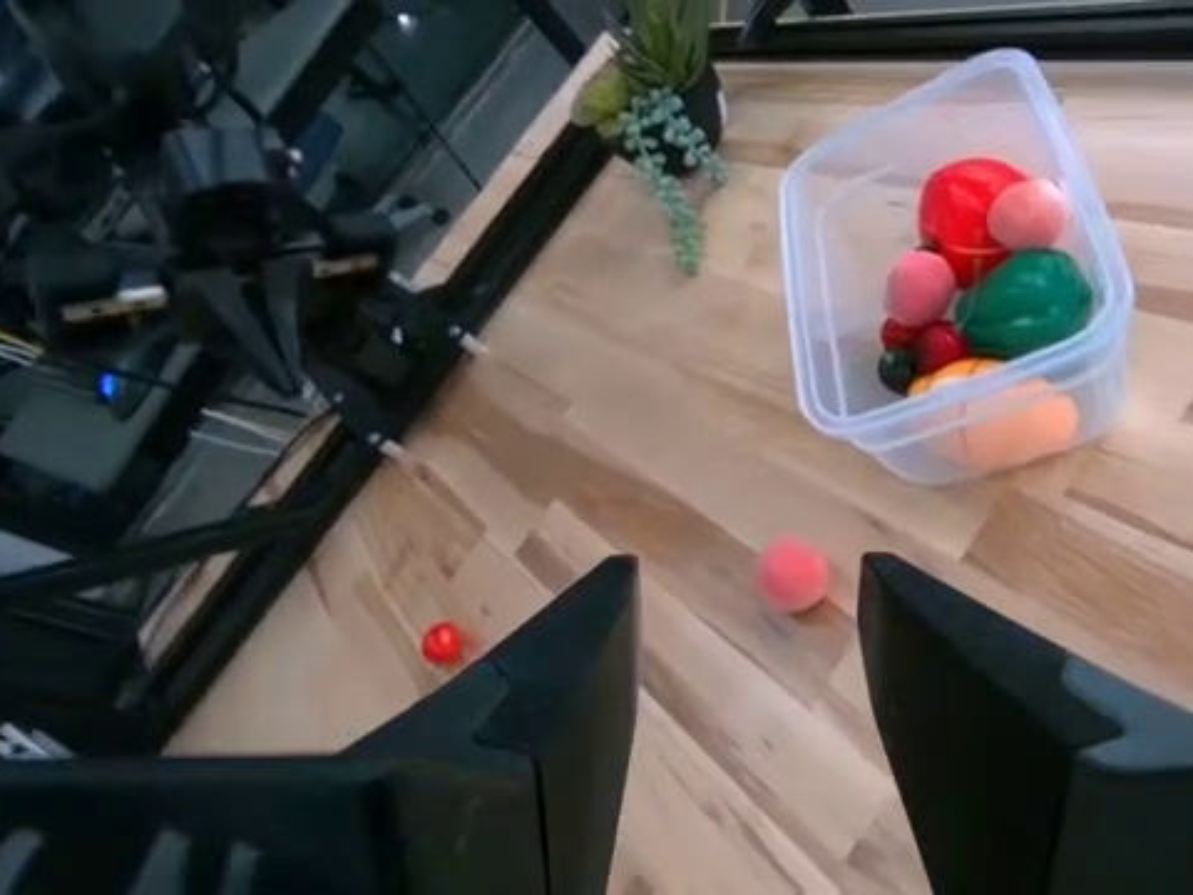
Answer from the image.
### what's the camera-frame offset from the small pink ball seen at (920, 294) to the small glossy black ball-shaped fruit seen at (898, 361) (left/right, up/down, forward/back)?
left by 7 mm, then down by 29 mm, then forward by 12 mm

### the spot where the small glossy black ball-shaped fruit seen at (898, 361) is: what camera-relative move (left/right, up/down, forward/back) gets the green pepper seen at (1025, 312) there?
left by 39 mm, then down by 15 mm, then forward by 48 mm

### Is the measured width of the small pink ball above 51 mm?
no

